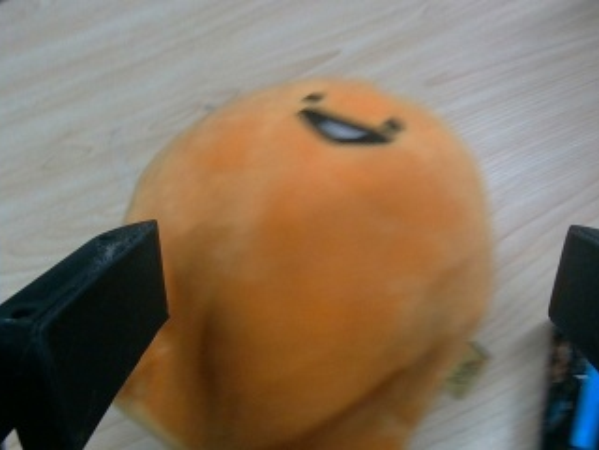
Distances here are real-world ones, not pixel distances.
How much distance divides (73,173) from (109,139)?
30mm

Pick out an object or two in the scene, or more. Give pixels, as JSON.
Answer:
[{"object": "plush toy", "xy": [317, 272]}]

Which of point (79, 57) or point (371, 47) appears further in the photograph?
point (79, 57)

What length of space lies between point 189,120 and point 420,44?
6.23 inches

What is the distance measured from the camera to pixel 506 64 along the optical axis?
245 mm

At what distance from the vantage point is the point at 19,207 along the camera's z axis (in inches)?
9.97

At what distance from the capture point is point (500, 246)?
195 mm

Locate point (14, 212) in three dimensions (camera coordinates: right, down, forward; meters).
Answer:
(-0.171, -0.007, 0.252)

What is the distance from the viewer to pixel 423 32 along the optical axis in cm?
26.7

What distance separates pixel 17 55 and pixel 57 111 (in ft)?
0.266

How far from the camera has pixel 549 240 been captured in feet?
0.632

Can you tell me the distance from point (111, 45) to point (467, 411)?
0.331m

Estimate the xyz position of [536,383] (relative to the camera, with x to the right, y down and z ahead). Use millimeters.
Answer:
(101, 67, 167)

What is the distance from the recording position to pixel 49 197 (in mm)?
253

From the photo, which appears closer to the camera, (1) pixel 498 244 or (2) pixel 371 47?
(1) pixel 498 244

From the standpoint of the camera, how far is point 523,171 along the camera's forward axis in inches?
8.30

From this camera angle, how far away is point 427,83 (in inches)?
9.73

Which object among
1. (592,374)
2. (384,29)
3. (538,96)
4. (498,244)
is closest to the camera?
(592,374)
